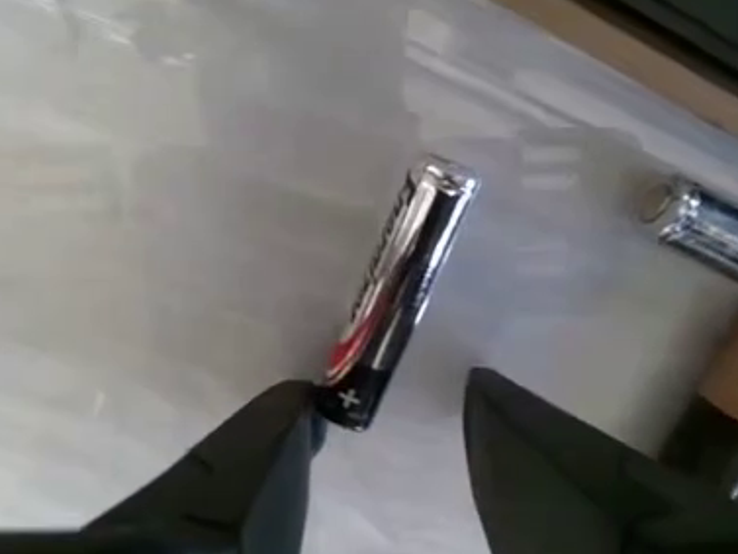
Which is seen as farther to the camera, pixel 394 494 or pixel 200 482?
pixel 394 494

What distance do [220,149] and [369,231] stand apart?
0.02 meters

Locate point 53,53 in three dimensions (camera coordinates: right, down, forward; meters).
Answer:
(-0.039, -0.028, 0.077)

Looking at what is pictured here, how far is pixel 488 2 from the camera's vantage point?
0.08 metres

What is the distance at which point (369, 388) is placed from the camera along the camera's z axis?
0.10m

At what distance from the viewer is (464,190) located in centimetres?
8.9

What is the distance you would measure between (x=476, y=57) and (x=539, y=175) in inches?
0.70

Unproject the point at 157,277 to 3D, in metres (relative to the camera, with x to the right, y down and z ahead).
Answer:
(-0.030, 0.000, 0.089)

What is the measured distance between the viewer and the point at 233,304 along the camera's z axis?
91 mm

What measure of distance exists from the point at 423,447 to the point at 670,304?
0.04 meters

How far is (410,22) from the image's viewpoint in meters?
0.08

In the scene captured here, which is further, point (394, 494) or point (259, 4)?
point (394, 494)

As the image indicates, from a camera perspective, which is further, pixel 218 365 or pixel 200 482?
pixel 218 365

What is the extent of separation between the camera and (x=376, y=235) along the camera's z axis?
0.09 metres

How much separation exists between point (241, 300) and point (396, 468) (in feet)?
0.12

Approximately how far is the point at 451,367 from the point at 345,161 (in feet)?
0.12

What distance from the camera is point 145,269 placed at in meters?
0.09

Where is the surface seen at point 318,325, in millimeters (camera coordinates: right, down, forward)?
(-8, 7, 94)

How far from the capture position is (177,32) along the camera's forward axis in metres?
0.08

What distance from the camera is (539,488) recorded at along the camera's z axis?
74mm

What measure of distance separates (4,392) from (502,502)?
0.246 ft
